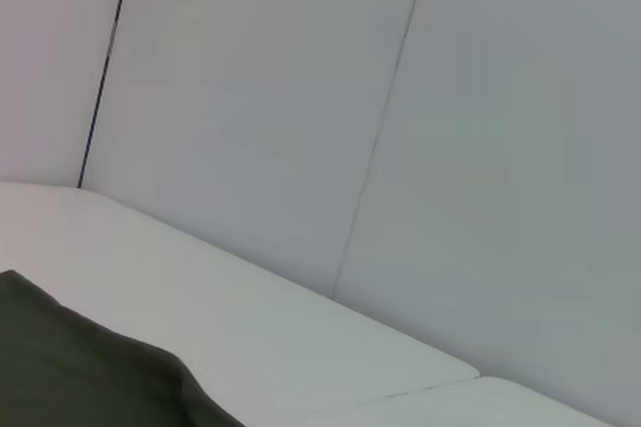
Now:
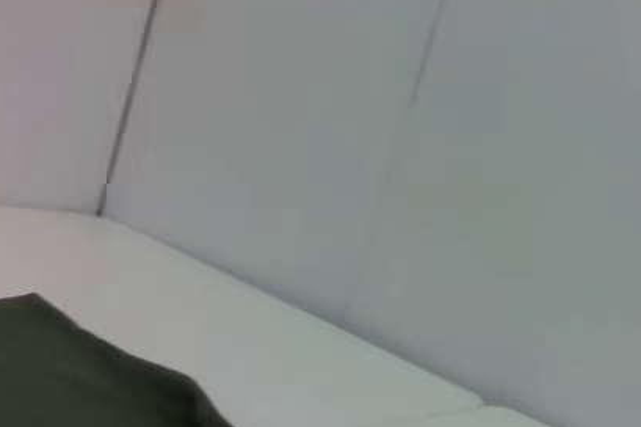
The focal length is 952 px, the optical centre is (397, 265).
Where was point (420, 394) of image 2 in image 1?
[414, 367]
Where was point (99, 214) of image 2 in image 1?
[80, 186]
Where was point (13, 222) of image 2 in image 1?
out of view
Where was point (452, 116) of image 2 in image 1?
[442, 79]
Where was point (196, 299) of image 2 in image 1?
[182, 272]
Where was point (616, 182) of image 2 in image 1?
[613, 145]
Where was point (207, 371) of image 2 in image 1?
[194, 348]
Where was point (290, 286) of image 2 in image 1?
[278, 257]
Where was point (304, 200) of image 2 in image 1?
[291, 168]
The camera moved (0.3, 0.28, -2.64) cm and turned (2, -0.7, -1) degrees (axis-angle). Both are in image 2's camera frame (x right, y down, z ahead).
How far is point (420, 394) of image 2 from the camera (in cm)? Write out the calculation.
Match in image 1: (414, 367)
Lens distortion: small
With the camera's turn undone = (414, 367) rotated by (-2, 0.7, 1) degrees = (424, 401)
Disparity in y = 401 - 394 = 7 px, too small to triangulate
Depth by eye: about 88.4 cm
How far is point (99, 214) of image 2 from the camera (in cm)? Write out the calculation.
Match in image 1: (80, 186)
Lens distortion: small
With the camera's turn undone = (80, 186) rotated by (-2, 0.7, 1) degrees = (95, 214)
Disparity in x = 95 - 99 = -4 px, too small to triangulate
Depth by eye: about 123.1 cm
